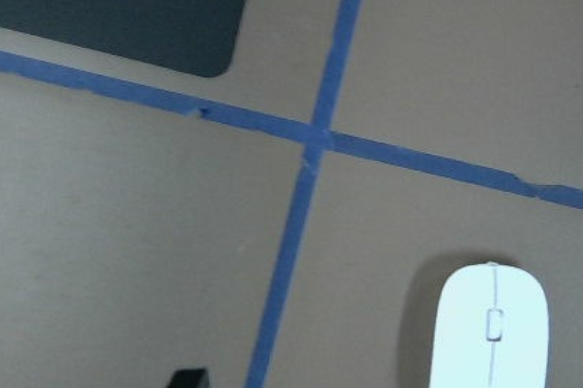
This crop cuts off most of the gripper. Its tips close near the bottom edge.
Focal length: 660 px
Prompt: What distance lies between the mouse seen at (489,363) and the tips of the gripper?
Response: approx. 17.9 cm

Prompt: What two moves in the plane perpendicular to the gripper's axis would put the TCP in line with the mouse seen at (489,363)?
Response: right by 5.3 cm, down by 6.7 cm

